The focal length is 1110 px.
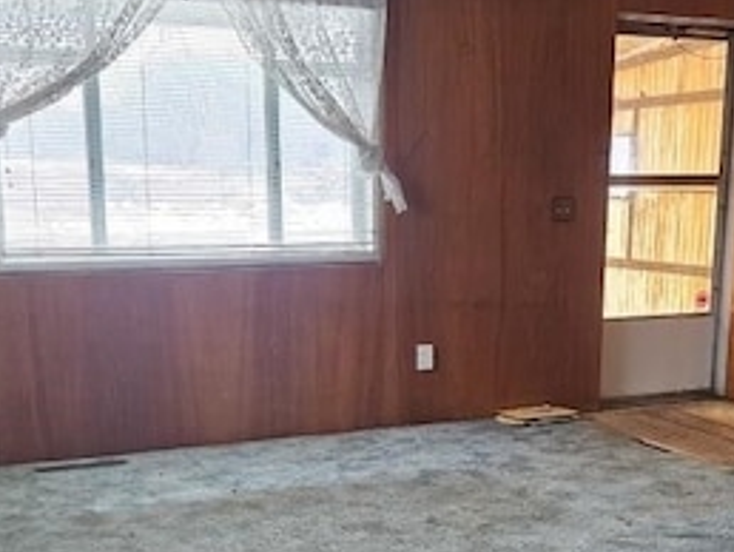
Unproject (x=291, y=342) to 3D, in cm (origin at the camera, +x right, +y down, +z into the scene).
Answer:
(-34, 31, 514)

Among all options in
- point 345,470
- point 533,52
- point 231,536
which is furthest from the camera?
point 533,52

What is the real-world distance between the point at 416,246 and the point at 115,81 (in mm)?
1532

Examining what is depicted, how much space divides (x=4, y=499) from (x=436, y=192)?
2.41 meters

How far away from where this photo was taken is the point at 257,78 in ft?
16.6

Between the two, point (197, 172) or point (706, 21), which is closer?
point (197, 172)

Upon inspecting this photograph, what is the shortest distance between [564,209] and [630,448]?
1.34 meters

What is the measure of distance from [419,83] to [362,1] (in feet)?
1.49

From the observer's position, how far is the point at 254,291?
16.6ft

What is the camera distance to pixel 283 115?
511 centimetres

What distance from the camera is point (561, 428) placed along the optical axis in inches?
210

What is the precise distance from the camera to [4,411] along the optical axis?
467 centimetres

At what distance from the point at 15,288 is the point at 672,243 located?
11.6 ft

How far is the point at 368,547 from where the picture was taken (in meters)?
3.62

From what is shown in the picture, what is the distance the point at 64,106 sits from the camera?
15.5 feet

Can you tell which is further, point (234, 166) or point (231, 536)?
point (234, 166)

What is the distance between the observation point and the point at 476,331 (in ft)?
18.1

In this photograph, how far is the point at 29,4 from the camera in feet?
15.0

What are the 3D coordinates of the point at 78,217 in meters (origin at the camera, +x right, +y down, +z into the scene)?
(-1.20, -0.23, 4.81)

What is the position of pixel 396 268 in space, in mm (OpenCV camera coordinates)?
(145, -26, 5307)

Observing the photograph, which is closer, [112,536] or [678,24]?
[112,536]

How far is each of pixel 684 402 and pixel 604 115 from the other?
5.28 ft

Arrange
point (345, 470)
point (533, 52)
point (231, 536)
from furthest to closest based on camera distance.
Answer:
point (533, 52), point (345, 470), point (231, 536)
